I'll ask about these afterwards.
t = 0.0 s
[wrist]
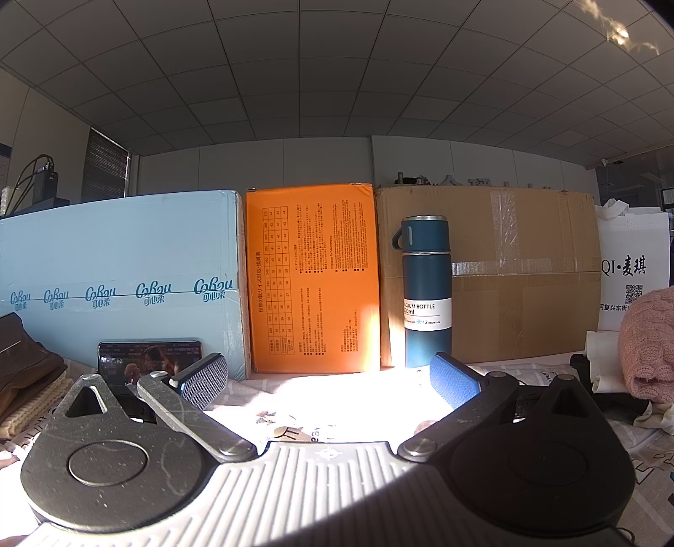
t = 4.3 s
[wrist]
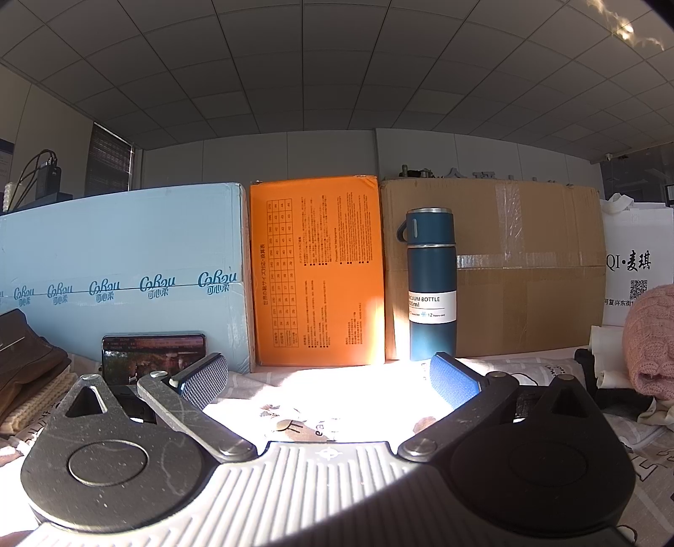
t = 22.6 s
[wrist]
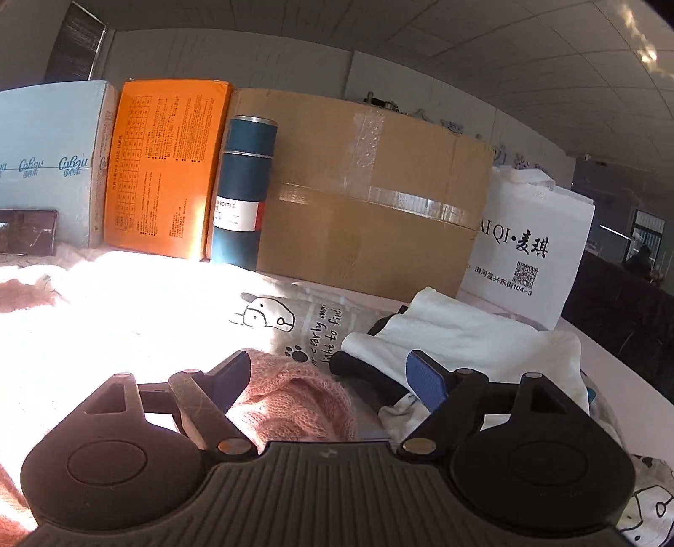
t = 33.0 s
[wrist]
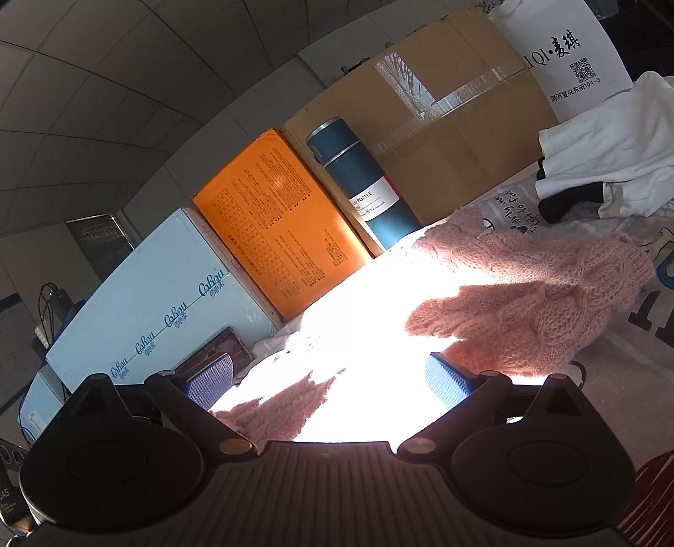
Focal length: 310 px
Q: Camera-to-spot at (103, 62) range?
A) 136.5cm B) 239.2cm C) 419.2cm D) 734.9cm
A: A
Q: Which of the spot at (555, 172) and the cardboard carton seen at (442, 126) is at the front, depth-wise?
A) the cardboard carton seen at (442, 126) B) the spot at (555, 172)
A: B
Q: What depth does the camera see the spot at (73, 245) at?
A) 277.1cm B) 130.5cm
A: A
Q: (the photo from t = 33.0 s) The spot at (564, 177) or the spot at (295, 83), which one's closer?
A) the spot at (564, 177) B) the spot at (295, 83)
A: A
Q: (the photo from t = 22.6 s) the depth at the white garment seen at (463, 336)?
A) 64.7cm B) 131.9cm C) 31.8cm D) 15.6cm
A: C
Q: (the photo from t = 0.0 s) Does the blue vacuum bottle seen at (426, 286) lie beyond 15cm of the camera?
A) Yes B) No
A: A
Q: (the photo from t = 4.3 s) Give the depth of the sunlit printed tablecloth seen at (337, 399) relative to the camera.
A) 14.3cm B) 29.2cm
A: B
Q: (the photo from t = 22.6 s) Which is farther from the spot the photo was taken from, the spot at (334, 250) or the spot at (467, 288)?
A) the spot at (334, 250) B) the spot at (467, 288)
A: B
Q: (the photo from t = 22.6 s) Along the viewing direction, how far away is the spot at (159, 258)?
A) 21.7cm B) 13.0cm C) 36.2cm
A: C
